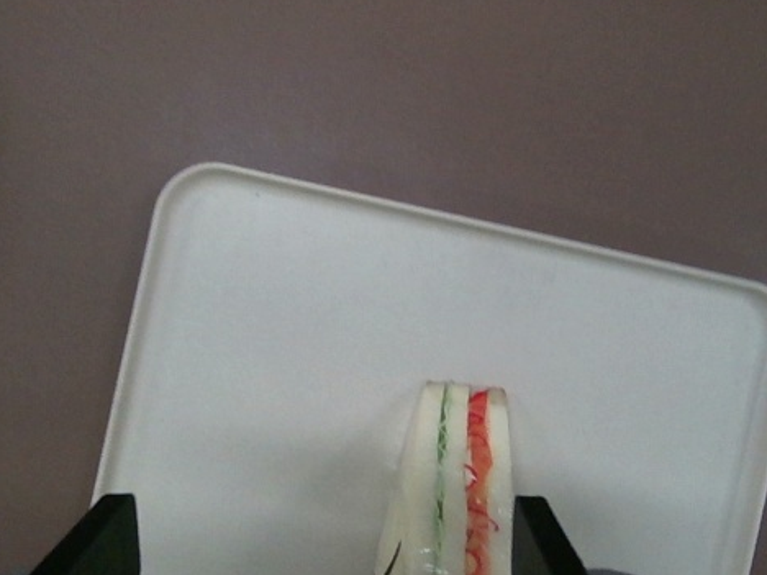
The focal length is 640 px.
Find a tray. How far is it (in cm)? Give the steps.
Position in the image: (299, 308)
Opposite edges: (118, 380), (759, 518)
Apparent span = √((759 − 118)² + (518 − 380)²) = 656 px
Physical span ≈ 38.4 cm
Distance = focal length × physical span ÷ apparent span = 640 × 38.4 ÷ 656 = 37.5 cm
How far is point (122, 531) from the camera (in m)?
0.141
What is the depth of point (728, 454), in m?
0.375
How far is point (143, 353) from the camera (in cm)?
36.7
